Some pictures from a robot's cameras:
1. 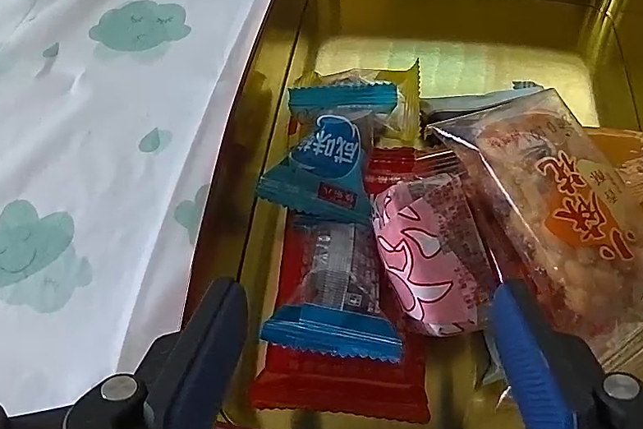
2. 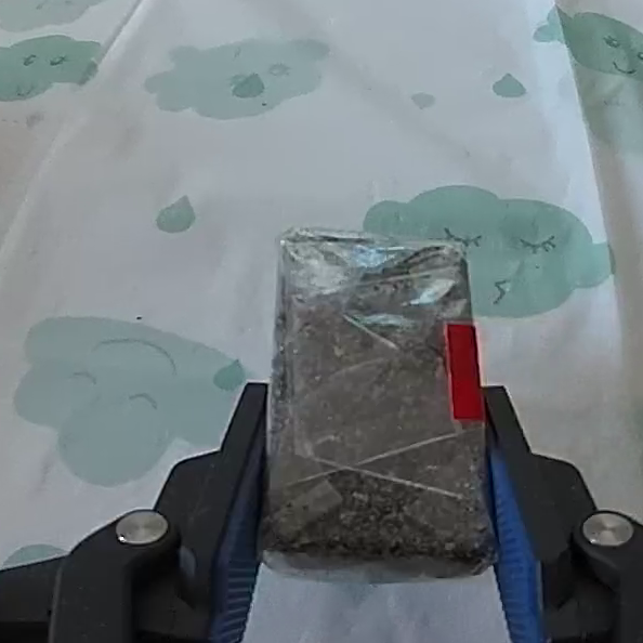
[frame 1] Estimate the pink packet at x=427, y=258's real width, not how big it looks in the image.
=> 31 mm
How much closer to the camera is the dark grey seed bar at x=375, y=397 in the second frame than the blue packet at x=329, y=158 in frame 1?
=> 72 mm
